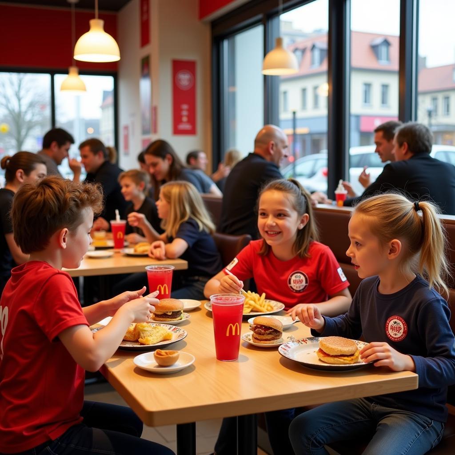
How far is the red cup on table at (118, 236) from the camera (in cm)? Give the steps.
Edge pixels: (120, 220), (119, 249)
Physical span ≈ 20.2 cm
Apparent span = sqrt((120 - 119)^2 + (249 - 220)^2) = 29 px
Focal length ≈ 590 px
Distance = focal length * physical span / apparent span = 590 * 20.2 / 29 = 411.0 cm
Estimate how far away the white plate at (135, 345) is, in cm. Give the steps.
Edge pixels: (92, 330), (187, 334)
Physical span ≈ 29.4 cm
Apparent span = sqrt((187 - 92)^2 + (334 - 330)^2) = 95 px
Distance = focal length * physical span / apparent span = 590 * 29.4 / 95 = 182.6 cm
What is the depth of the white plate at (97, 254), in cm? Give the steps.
Edge pixels: (85, 255), (113, 254)
Physical span ≈ 17.9 cm
Apparent span = sqrt((113 - 85)^2 + (255 - 254)^2) = 28 px
Distance = focal length * physical span / apparent span = 590 * 17.9 / 28 = 377.2 cm
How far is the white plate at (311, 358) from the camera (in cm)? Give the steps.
Edge pixels: (278, 352), (360, 358)
Physical span ≈ 24.2 cm
Apparent span = sqrt((360 - 278)^2 + (358 - 352)^2) = 82 px
Distance = focal length * physical span / apparent span = 590 * 24.2 / 82 = 174.1 cm
